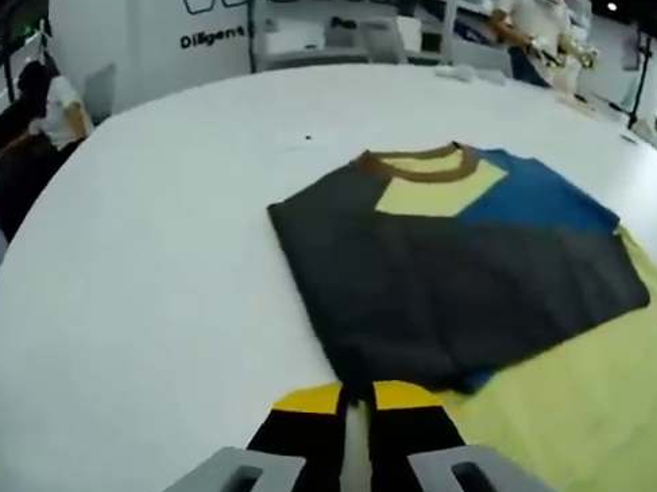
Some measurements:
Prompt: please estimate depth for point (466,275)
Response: ~162 millimetres

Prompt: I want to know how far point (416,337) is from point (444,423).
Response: ~69 millimetres

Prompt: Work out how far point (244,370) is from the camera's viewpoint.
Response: ~130 millimetres

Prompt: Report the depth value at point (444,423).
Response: ~66 millimetres

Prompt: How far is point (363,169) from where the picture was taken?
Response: ~258 millimetres

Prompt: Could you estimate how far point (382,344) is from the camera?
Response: ~132 millimetres

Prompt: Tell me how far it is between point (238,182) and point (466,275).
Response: ~210 millimetres

